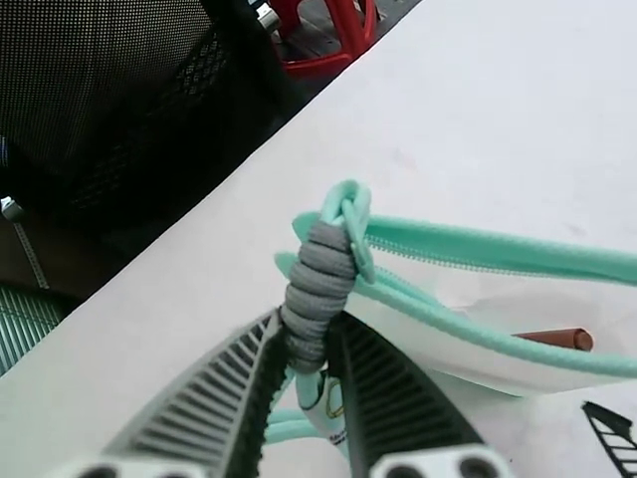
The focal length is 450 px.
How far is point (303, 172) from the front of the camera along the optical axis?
44.1 centimetres

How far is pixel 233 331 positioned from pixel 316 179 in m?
0.161

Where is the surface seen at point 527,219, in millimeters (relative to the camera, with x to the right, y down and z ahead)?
(165, -17, 357)

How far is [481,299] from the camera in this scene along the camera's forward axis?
13.46 inches

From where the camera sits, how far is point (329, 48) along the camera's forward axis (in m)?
1.611

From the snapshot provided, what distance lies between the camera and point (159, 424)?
87 mm

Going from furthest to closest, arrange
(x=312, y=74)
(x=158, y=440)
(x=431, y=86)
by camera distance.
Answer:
(x=312, y=74) → (x=431, y=86) → (x=158, y=440)

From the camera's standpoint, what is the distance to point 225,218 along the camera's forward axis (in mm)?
446

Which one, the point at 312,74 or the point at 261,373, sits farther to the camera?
the point at 312,74

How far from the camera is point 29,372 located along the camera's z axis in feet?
1.434

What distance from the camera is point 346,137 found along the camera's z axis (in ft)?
1.456

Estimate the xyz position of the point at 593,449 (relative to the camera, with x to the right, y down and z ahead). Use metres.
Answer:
(0.173, 0.131, 0.282)

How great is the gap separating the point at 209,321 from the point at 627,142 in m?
0.378

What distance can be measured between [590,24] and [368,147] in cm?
23.4

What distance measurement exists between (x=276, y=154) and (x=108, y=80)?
0.347 metres

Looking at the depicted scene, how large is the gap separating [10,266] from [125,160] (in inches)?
25.01

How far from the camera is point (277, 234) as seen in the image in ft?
1.380

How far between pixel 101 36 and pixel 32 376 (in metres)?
0.445

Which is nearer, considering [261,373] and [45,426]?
[261,373]

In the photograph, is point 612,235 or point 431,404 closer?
point 431,404

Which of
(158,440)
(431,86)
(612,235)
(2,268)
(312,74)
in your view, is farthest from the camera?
(312,74)

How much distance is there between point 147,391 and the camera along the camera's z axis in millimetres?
392

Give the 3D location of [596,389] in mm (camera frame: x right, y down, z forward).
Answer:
(182, 98, 295)
